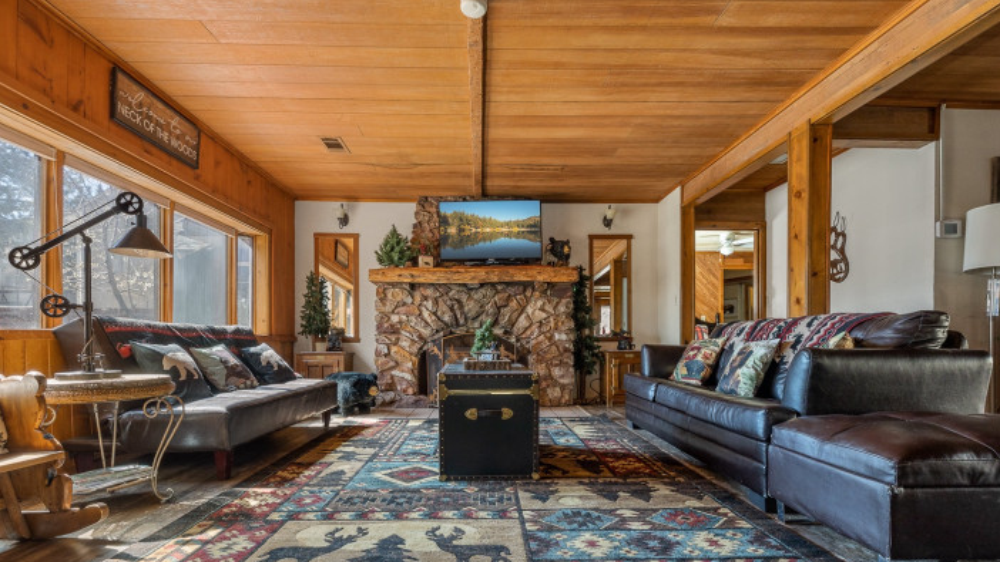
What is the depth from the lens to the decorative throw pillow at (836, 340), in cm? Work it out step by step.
Opposite edges: (817, 347), (854, 346)
Actual size parallel to the image plane ≈ 16.4 cm
Size in pixels = sqrt((854 - 817)^2 + (347 - 346)^2) = 37 px
Focal length ≈ 510 px
Distance from the camera = focal length * actual size / size in pixels = 510 * 16.4 / 37 = 226.1 cm
